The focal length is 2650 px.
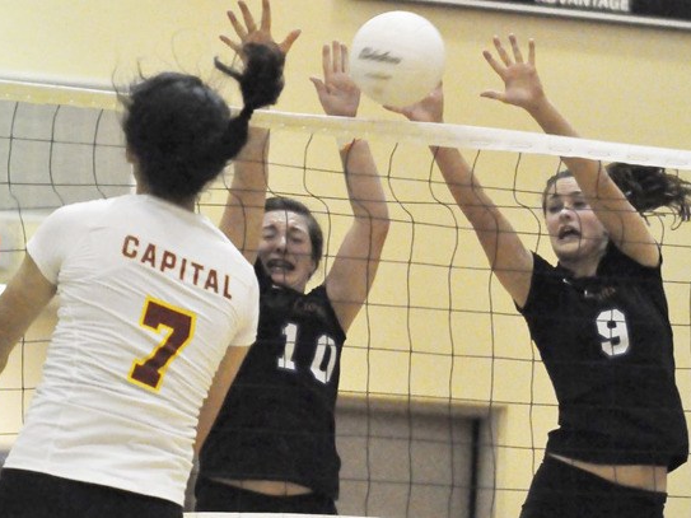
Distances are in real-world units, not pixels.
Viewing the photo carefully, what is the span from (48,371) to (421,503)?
782cm

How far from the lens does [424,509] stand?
39.5 feet

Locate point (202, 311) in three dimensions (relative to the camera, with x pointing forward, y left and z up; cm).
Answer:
(446, 24, -9)

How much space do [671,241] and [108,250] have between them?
298 inches

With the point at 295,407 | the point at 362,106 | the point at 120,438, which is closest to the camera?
the point at 120,438

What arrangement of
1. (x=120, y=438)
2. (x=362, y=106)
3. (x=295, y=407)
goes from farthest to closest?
(x=362, y=106)
(x=295, y=407)
(x=120, y=438)

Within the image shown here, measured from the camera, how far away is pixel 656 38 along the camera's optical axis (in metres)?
12.0

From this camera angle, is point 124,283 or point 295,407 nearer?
point 124,283

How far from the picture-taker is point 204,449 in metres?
6.99

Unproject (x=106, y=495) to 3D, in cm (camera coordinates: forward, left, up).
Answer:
(419, 38, -37)

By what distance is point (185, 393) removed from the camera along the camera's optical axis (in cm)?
441

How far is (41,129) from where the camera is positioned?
11.3 meters

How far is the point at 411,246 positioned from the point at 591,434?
3432 millimetres

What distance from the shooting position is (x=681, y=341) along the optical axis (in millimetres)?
11621

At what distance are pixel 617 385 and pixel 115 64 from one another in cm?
455

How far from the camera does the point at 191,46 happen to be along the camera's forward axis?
37.1 feet

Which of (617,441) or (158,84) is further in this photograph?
(617,441)

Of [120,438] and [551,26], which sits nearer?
[120,438]

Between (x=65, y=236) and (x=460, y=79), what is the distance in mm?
7426

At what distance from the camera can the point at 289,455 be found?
22.7 feet

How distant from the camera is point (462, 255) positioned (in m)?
11.6

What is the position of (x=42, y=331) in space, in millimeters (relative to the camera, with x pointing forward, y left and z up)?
(10772, 1232, -295)

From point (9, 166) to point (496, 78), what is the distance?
222 cm
